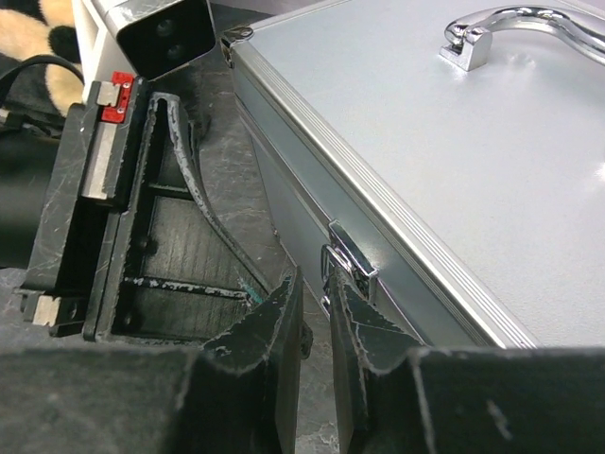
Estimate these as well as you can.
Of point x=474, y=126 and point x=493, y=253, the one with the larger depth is point x=474, y=126.
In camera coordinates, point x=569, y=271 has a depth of 11.9 cm.
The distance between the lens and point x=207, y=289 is 16.7 cm.
